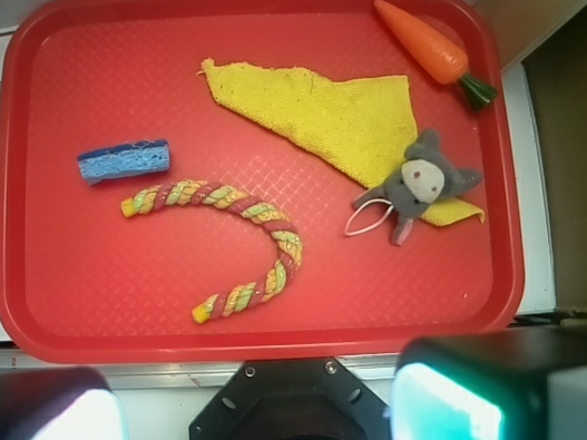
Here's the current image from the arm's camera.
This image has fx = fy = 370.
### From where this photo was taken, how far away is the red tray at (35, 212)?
The red tray at (35, 212) sits 28.3 centimeters from the camera.

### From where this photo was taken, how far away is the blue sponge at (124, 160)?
The blue sponge at (124, 160) sits 26.4 centimeters from the camera.

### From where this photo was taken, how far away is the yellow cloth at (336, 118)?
The yellow cloth at (336, 118) sits 28.4 centimeters from the camera.

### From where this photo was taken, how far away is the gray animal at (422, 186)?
The gray animal at (422, 186) sits 24.8 centimeters from the camera.

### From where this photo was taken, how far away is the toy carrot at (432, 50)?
The toy carrot at (432, 50) sits 28.2 centimeters from the camera.

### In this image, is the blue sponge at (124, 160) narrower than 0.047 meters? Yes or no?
yes

